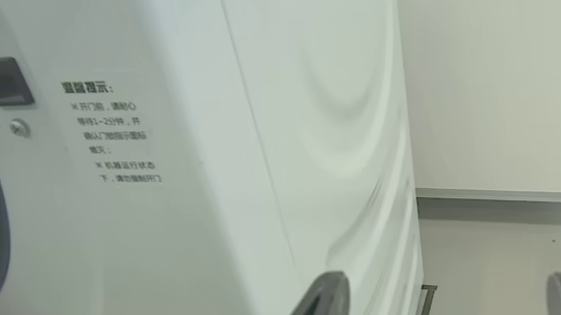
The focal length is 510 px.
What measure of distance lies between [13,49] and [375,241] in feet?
1.03

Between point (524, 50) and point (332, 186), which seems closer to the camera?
point (332, 186)

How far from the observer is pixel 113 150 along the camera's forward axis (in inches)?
9.30

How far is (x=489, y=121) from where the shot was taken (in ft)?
2.52

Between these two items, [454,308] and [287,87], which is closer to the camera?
[287,87]

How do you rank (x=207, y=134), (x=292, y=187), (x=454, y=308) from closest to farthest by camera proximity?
1. (x=207, y=134)
2. (x=292, y=187)
3. (x=454, y=308)

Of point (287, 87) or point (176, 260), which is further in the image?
point (287, 87)

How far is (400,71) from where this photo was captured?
0.63 metres

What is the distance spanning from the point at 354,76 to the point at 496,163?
448 millimetres

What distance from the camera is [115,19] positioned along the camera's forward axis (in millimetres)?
212

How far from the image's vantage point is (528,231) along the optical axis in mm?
816

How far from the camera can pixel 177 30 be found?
0.22m

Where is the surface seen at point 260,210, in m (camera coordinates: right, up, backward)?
(-0.010, -0.026, -0.270)

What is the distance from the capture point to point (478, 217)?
0.90 meters

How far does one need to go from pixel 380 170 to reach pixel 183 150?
0.32 m

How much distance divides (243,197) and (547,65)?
619 millimetres

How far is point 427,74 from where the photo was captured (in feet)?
2.56

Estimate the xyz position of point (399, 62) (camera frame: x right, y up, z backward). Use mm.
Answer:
(136, 112, -618)

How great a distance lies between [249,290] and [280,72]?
0.12 m

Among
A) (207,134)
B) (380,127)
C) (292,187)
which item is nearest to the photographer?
(207,134)

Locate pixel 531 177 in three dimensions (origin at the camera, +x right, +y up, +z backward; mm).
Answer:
(395, -18, -771)

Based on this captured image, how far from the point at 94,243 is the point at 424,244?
0.68 meters

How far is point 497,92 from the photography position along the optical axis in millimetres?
746
